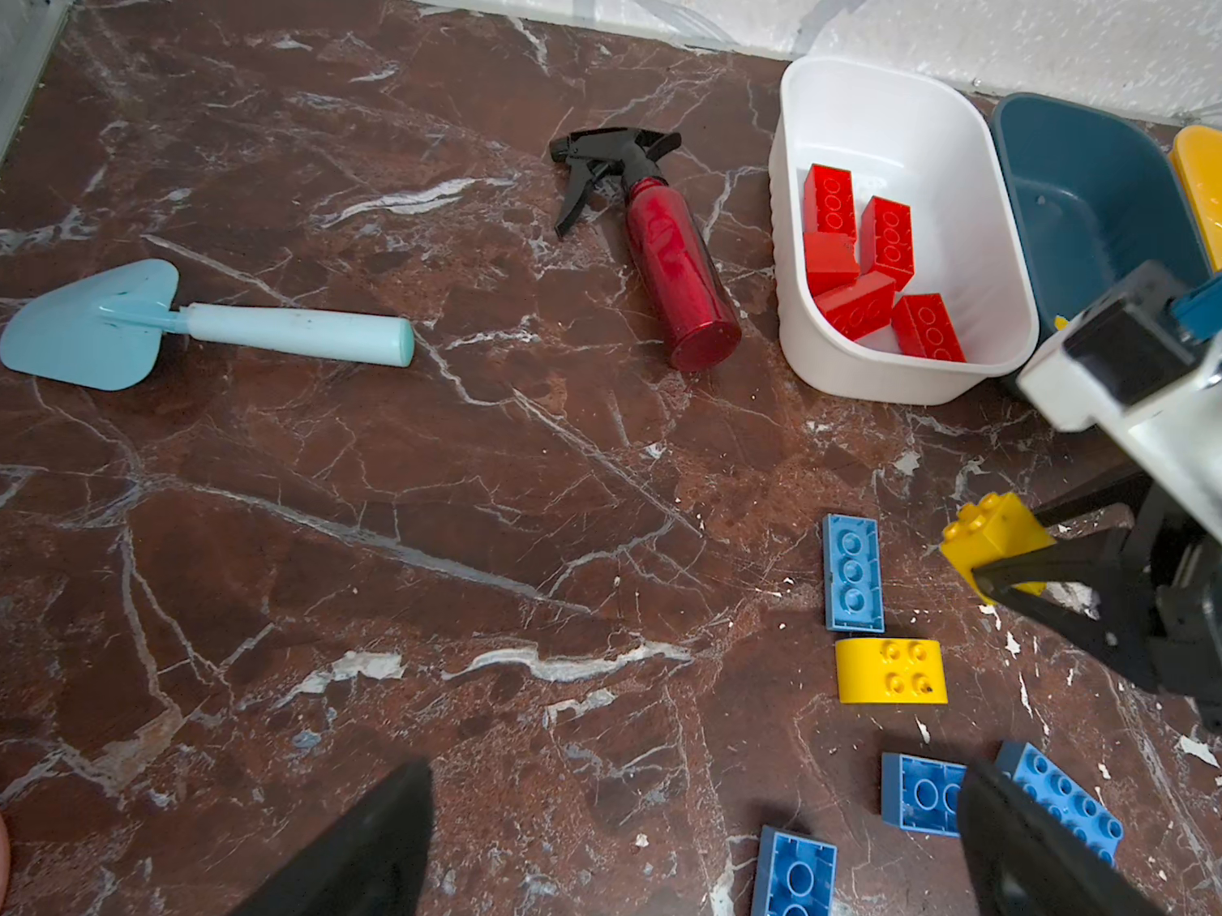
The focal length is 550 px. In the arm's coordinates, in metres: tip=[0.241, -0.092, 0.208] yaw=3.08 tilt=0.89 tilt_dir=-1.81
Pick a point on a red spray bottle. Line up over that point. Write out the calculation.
Red spray bottle: pixel (602, 153)
Going straight down, the gripper lands at: (605, 758)
Gap right in the image ≈ -0.025 m
Gap up in the image ≈ 0.356 m
Image right, in the arm's axes = (cos(yaw), sin(yaw)) = (cos(3.08), sin(3.08)) = (-0.998, 0.062)
Image up, in the arm's axes = (-sin(yaw), cos(yaw)) = (-0.062, -0.998)
Move = gap right * image right + gap up * image up = -0.025 * (-0.998, 0.062) + 0.356 * (-0.062, -0.998) = (0.003, -0.357) m
Goal = tip + move = (0.241, -0.092) + (0.003, -0.357) = (0.244, -0.449) m
Length of the move = sqrt(0.003^2 + (-0.357)^2) = 0.357 m
Lined up to begin with (within 0.02 m)? 0.357 >= 0.02, so no
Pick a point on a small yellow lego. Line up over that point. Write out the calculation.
Small yellow lego: pixel (888, 670)
Going straight down, the gripper lands at: (605, 758)
Gap right in the image ≈ 0.150 m
Gap up in the image ≈ 0.039 m
Image right, in the arm's axes = (cos(yaw), sin(yaw)) = (cos(3.08), sin(3.08)) = (-0.998, 0.062)
Image up, in the arm's axes = (-sin(yaw), cos(yaw)) = (-0.062, -0.998)
Move = gap right * image right + gap up * image up = 0.150 * (-0.998, 0.062) + 0.039 * (-0.062, -0.998) = (-0.152, -0.030) m
Goal = tip + move = (0.241, -0.092) + (-0.152, -0.030) = (0.089, -0.122) m
Length of the move = sqrt((-0.152)^2 + (-0.030)^2) = 0.155 m
Lined up to begin with (within 0.02 m)? 0.155 >= 0.02, so no
